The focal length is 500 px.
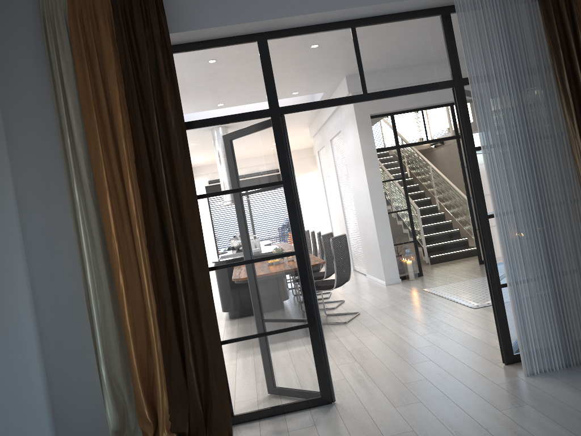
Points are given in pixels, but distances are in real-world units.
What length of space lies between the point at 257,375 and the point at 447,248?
22.3ft

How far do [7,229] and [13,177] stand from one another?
0.38 metres

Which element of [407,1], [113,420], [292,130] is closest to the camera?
[113,420]

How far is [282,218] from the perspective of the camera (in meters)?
3.60

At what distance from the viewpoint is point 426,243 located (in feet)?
32.1

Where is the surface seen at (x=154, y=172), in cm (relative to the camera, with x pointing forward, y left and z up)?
(324, 88, 21)

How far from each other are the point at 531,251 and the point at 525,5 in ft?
5.66

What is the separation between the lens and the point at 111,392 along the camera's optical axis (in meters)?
3.14

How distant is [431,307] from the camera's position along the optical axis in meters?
5.89

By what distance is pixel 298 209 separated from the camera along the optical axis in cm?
359

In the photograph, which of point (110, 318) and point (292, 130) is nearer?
point (110, 318)

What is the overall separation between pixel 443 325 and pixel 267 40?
129 inches

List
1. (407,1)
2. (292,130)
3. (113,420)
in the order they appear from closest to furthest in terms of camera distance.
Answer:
(113,420), (407,1), (292,130)

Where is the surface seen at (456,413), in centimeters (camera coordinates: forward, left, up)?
(308, -102, -128)

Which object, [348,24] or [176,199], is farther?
[348,24]

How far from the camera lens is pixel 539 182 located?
11.5 ft

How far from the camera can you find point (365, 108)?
7.97 m

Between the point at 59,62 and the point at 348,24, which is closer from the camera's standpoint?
the point at 59,62

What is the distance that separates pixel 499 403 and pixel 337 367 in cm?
154

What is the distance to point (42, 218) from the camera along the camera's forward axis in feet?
10.6

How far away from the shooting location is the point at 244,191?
11.7 ft

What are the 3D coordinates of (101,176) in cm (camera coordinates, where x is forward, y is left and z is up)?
(318, 119, 18)

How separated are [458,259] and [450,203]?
1389 mm
